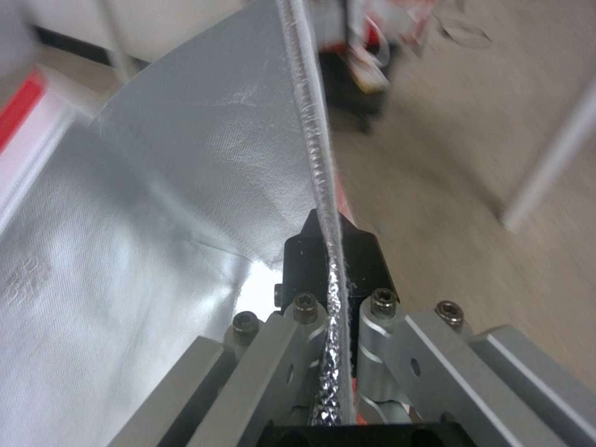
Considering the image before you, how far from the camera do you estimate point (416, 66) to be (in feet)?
4.00

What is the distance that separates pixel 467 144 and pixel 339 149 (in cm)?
43.0

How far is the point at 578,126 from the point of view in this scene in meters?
0.60

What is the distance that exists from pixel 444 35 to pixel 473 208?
32.99 inches

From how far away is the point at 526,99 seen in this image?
1.14 metres

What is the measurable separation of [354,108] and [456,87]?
1.635 feet

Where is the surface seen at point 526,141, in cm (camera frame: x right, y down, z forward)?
(76.9, -21.4, 100.6)

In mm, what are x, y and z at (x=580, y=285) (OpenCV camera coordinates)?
(708, 111, 748)

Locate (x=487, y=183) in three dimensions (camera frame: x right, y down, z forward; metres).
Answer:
(0.565, -0.095, 0.892)

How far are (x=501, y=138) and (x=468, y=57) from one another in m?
0.42

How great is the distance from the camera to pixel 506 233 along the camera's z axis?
2.622ft

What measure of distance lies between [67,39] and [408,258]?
141.6 centimetres

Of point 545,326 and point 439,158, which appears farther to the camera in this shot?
point 439,158

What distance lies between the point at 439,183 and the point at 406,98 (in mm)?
334

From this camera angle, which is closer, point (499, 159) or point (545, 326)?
point (545, 326)

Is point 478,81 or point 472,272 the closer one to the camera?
point 472,272

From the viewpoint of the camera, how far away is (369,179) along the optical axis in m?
0.88

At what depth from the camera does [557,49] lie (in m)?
1.36

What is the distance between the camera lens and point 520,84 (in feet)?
3.90

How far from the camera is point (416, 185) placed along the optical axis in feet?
2.87

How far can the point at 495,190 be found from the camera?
0.88 meters
